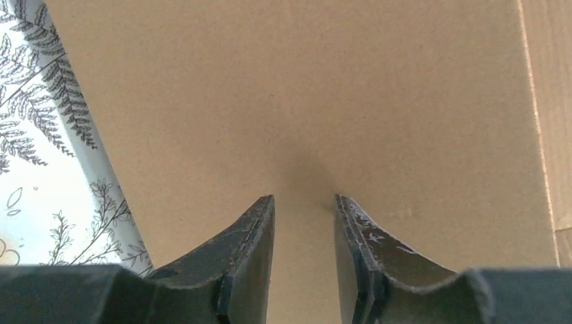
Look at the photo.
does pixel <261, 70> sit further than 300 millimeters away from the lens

nope

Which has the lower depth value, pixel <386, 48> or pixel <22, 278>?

pixel <22, 278>

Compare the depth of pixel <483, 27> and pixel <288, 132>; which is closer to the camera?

pixel <483, 27>

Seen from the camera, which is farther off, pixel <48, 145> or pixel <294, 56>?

pixel <48, 145>

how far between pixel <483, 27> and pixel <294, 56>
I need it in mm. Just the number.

69

